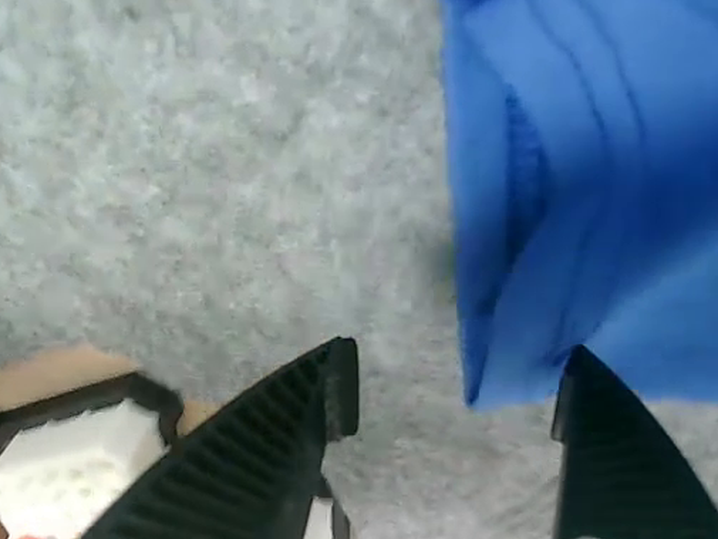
<question>Depth estimate for the blue shirt seen at (x=643, y=169), please. Give it in mm. Answer in a sentence.</question>
<answer>Seen from the camera, the blue shirt seen at (x=643, y=169) lies at a depth of 110 millimetres.</answer>
<question>Estimate the camera's range to point (x=400, y=196). Give it in mm. Tell me briefly.</question>
<answer>Point (x=400, y=196) sits 123 millimetres from the camera.</answer>
<question>Quick one: depth of point (x=273, y=141) in mm? Tell me briefly.</question>
<answer>Point (x=273, y=141) sits 122 millimetres from the camera.</answer>
<question>the depth at point (x=54, y=373) in mm? Tell me briefly.</question>
<answer>Looking through the camera, point (x=54, y=373) is about 180 millimetres away.</answer>
<question>between point (x=113, y=451) and point (x=612, y=255) which is further from camera
Answer in a sentence.</question>
<answer>Given point (x=113, y=451) and point (x=612, y=255), the farther one from the lens is point (x=113, y=451).</answer>
<question>Quick one: depth of point (x=300, y=162) in mm? Tell me briefly.</question>
<answer>Measured from the camera, point (x=300, y=162) is 123 millimetres away.</answer>
<question>Between point (x=113, y=451) and point (x=400, y=196), what's the distance in mm? Answer in a sentence.</question>
<answer>The direct distance between point (x=113, y=451) and point (x=400, y=196) works out to 99 millimetres.</answer>
<question>How far from the camera would you say point (x=671, y=90) is in mm? Tell me briefly.</question>
<answer>Point (x=671, y=90) appears at a camera distance of 101 millimetres.</answer>
